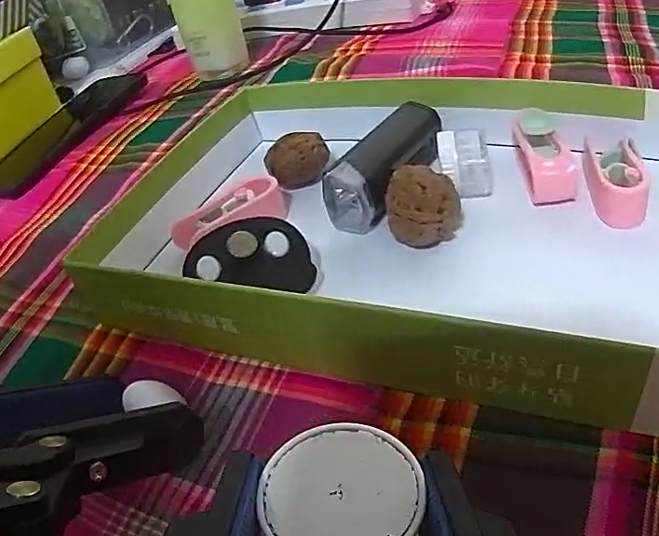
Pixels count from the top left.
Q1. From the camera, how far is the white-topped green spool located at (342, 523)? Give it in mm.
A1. 101

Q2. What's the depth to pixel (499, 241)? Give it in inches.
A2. 8.3

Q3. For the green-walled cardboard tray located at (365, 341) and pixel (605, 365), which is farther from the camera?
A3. green-walled cardboard tray located at (365, 341)

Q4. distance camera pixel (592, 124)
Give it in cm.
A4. 22.8

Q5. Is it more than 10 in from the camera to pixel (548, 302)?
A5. no

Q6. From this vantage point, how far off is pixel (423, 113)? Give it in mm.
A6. 244

